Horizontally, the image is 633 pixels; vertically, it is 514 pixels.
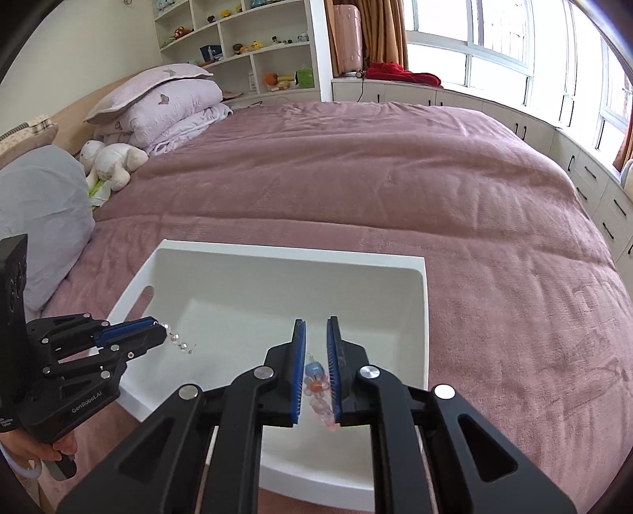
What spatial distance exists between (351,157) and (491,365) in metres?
0.44

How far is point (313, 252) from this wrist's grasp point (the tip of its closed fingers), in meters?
0.09

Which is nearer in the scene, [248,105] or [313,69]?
[313,69]

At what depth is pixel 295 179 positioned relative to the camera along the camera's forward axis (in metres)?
0.45

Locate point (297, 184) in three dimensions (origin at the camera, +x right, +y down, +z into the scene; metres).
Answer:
(-0.035, -0.147, 0.435)

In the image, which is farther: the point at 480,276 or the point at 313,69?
the point at 313,69

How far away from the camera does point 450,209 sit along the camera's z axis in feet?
1.15

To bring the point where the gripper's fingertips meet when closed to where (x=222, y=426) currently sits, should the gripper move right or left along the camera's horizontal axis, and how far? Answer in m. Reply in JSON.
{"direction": "left", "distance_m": 0.027}

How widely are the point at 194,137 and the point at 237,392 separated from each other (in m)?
1.23

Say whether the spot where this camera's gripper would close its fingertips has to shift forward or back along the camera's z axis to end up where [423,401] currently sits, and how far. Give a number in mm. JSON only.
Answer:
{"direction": "back", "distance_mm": 59}

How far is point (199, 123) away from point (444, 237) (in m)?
1.20

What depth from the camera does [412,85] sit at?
1192mm

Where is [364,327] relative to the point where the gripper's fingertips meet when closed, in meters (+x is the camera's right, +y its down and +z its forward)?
(0.050, 0.032, 0.120)

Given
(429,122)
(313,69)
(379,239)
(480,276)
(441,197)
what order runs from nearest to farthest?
(480,276), (379,239), (441,197), (429,122), (313,69)

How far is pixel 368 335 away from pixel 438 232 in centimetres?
19.8

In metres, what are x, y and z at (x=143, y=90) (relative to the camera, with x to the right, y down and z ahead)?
(-0.734, -0.734, 0.631)

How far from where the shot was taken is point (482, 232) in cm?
32.1

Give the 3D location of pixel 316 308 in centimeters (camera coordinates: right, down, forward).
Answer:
(0.0, 4.6, 24.4)

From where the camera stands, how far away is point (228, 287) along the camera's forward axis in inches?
10.16

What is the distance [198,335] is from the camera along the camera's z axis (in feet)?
0.90

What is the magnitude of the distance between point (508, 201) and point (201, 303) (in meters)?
0.55

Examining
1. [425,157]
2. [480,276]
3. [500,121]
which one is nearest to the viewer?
[480,276]

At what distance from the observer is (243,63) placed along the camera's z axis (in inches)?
42.53

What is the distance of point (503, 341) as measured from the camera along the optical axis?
0.21m

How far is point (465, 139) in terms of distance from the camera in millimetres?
459

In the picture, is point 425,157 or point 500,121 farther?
point 500,121

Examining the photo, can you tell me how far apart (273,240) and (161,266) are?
0.17 m
